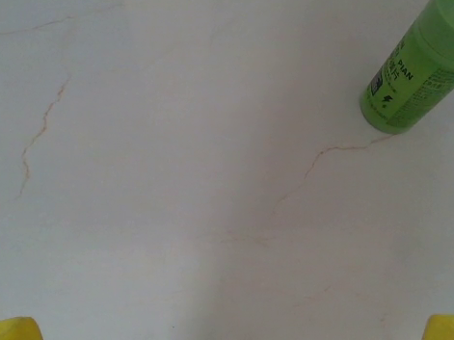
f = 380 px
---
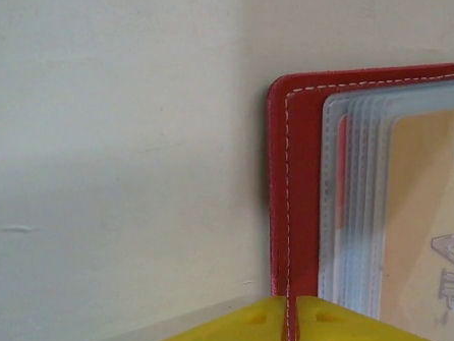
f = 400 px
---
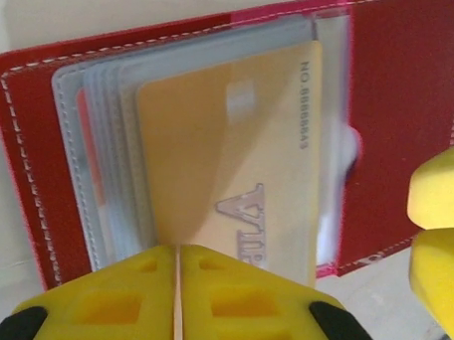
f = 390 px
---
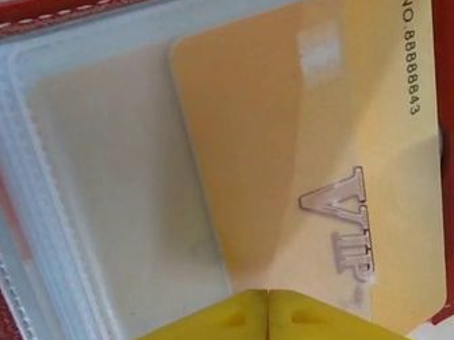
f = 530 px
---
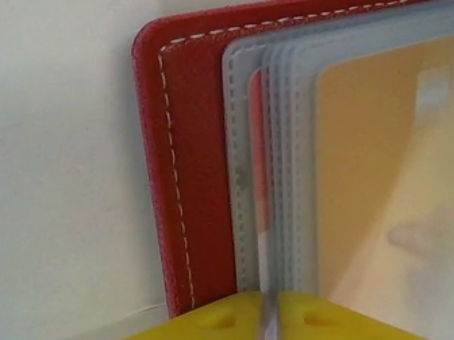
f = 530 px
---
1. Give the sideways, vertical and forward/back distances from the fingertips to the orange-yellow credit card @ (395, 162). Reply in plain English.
Estimate: 2.3 cm to the right, 2.4 cm up and 1.4 cm forward.
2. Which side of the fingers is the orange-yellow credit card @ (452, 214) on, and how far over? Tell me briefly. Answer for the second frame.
4.3 cm to the right or so.
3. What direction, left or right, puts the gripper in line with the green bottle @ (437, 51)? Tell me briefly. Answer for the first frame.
Right, judging by the image.
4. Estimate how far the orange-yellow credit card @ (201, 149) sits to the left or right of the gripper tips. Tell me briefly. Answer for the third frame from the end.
Estimate: 0.5 cm to the right.
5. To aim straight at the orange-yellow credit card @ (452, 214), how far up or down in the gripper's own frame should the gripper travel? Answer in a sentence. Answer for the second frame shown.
It's 1.5 cm up.
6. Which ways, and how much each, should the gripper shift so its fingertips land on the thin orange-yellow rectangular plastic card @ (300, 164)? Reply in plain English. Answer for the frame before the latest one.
Roughly 0.6 cm to the right, 2.3 cm up and 1.5 cm forward.
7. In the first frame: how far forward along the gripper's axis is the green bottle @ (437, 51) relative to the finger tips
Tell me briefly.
Looks like 17.2 cm.
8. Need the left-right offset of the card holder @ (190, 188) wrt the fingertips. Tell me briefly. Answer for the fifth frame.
Just about 1.2 cm to the left.
